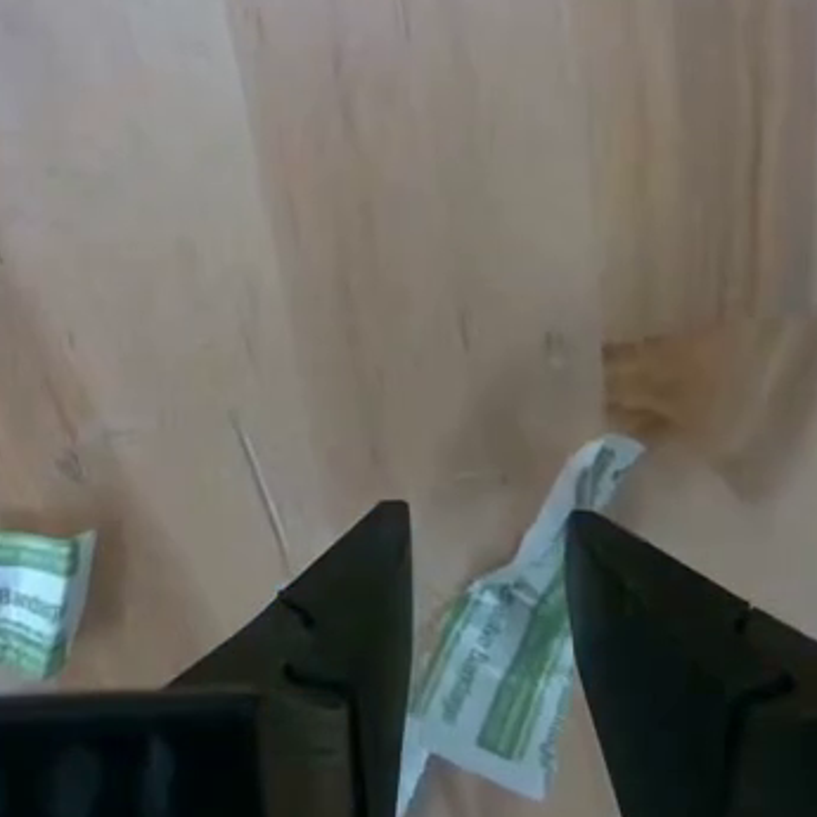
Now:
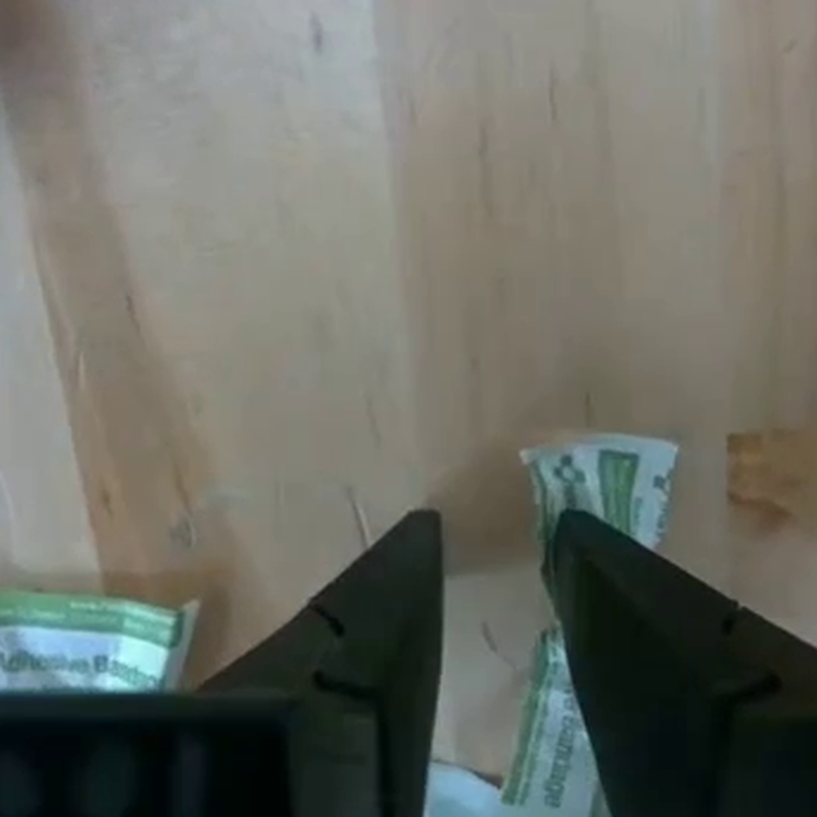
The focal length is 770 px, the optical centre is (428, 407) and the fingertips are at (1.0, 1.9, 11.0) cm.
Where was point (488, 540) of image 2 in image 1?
[372, 460]
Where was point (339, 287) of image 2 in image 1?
[204, 214]
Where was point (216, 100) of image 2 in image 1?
[57, 27]
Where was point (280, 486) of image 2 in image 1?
[164, 416]
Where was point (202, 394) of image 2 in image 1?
[76, 327]
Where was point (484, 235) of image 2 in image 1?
[346, 153]
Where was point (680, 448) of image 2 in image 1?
[560, 362]
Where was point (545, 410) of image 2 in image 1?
[422, 328]
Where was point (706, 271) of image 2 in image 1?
[571, 189]
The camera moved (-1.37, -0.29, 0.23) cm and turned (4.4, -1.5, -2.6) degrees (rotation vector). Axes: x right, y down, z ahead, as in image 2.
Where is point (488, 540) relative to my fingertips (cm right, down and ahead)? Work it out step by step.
In image 1: (372, 460)
Lens distortion: small
Corrected for the turn = (372, 460) rotated by (-4.4, 1.5, 2.6) degrees = (388, 518)
Disparity in x = 388 - 488 = -100 px
Pixels from centre = 388 - 428 = -40 px
Depth = (focal length · move right - pixels from centre · move ahead) / disparity = (770 · (-1.37) - (-40) · 0.23) / (-100) = (-1054.9 - (-9.2)) / (-100) = -1045.7 / (-100) = 10.5 cm
Right of the camera = (x - centre x) · depth / focal length = (488 - 428) · 10.5 / 770 = 0.8 cm
Down from the camera = (y - centre y) · depth / focal length = (540 - 407) · 10.5 / 770 = 1.8 cm
From the fingertips = (right, down, depth) - fingertips = (0.8, 1.8, 10.5) - (1.0, 1.9, 11.0) = (-0.2, -0.1, -0.5) cm
Between the fingers? yes
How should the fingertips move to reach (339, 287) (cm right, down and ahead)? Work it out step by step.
In image 1: (204, 214)
Lens distortion: small
Corrected for the turn = (204, 214) rotated by (-4.4, 1.5, 2.6) degrees = (237, 268)
Disparity in x = 237 - 339 = -102 px
Pixels from centre = 237 - 428 = -191 px
Depth = (focal length · move right - pixels from centre · move ahead) / disparity = (770 · (-1.37) - (-191) · 0.23) / (-102) = (-1054.9 - (-43.93)) / (-102) = -1010.97 / (-102) = 9.9 cm
Right of the camera = (x - centre x) · depth / focal length = (339 - 428) · 9.9 / 770 = -1.1 cm
Down from the camera = (y - centre y) · depth / focal length = (287 - 407) · 9.9 / 770 = -1.5 cm
From the fingertips = (right, down, depth) - fingertips = (-1.1, -1.5, 9.9) - (1.0, 1.9, 11.0) = (-2.1, -3.4, -1.1) cm
Between the fingers? no
